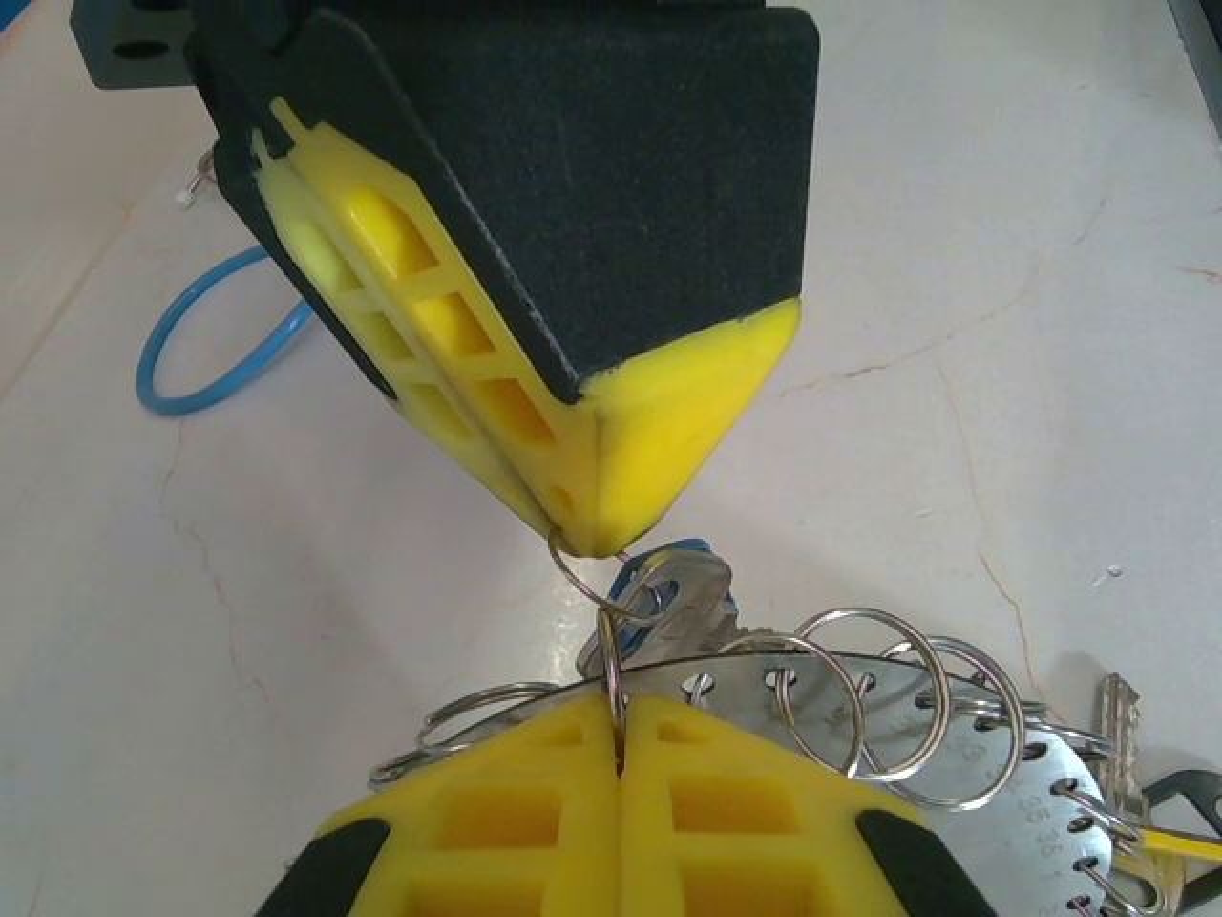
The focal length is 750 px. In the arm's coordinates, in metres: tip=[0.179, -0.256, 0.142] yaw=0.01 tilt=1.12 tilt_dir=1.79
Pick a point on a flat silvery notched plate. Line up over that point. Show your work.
Flat silvery notched plate: at (1041, 805)
Spot straight below the gripper: (824, 868)
Offset right in the image: about 0.049 m
Offset up in the image: about 0.001 m
Image right, in the arm's axes = (cos(yaw), sin(yaw)) = (cos(0.01), sin(0.01)) = (1.000, 0.010)
Image up, in the arm's axes = (-sin(yaw), cos(yaw)) = (-0.010, 1.000)
Move = offset right * image right + offset up * image up = 0.049 * (1.000, 0.010) + 0.001 * (-0.010, 1.000) = (0.049, 0.001) m
Goal = tip + move = (0.179, -0.256) + (0.049, 0.001) = (0.228, -0.255) m
Distance to move = sqrt(0.049^2 + 0.001^2) = 0.049 m
Lined up to begin with (within 0.02 m)? 0.049 >= 0.02, so no
